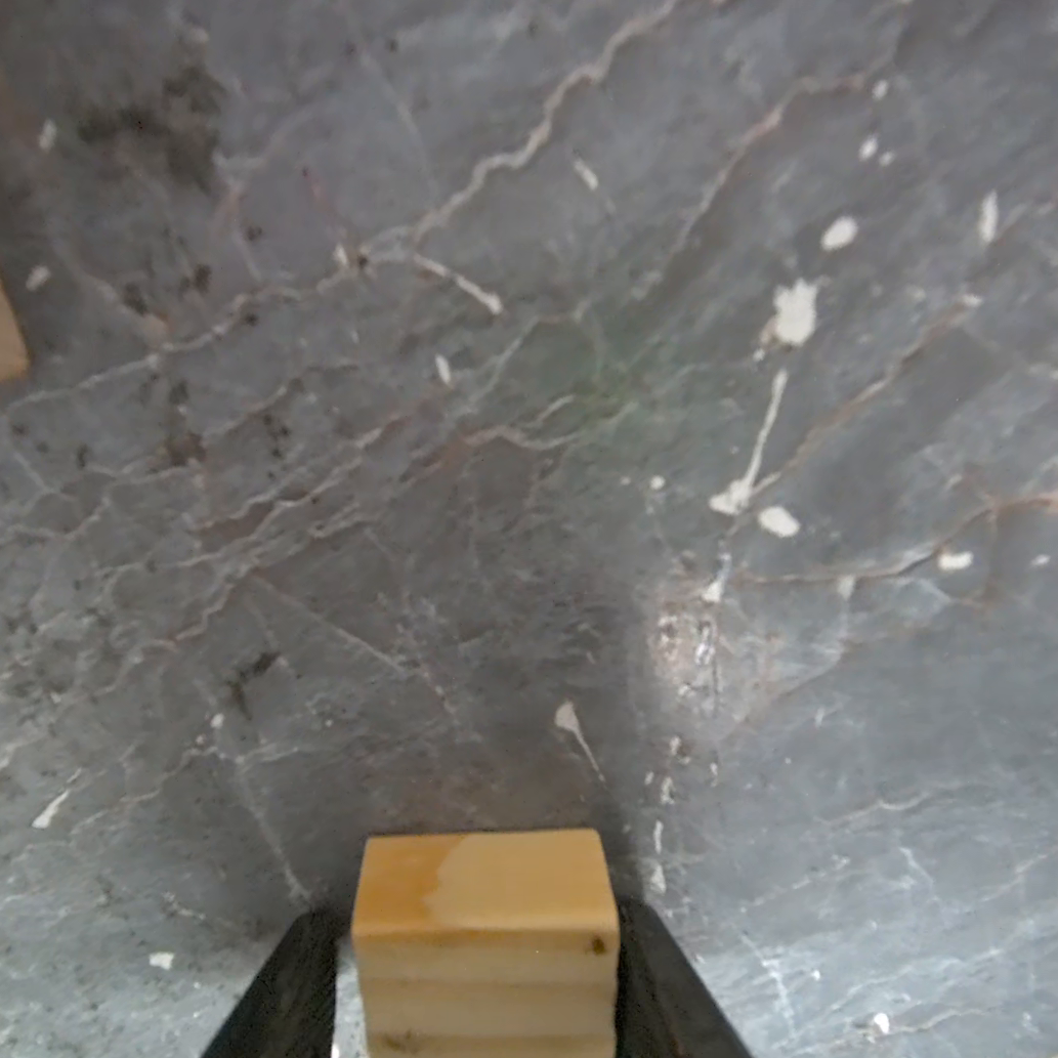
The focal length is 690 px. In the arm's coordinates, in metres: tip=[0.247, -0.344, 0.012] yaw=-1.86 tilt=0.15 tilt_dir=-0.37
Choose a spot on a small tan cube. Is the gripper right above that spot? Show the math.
Small tan cube: pixel (483, 973)
Spot straight below the gripper: (466, 963)
Gap right in the image ≈ 0.002 m
Gap up in the image ≈ 0.010 m
Image right, in the arm's axes = (cos(yaw), sin(yaw)) = (cos(-1.86), sin(-1.86)) = (-0.285, -0.958)
Image up, in the arm's axes = (-sin(yaw), cos(yaw)) = (0.958, -0.285)
Move = gap right * image right + gap up * image up = 0.002 * (-0.285, -0.958) + 0.010 * (0.958, -0.285) = (0.009, -0.005) m
New position = tip + move = (0.247, -0.344) + (0.009, -0.005) = (0.256, -0.349) m
Length of the move = sqrt(0.009^2 + (-0.005)^2) = 0.010 m
Lined up (within 0.02 m)? 0.010 < 0.02, so yes
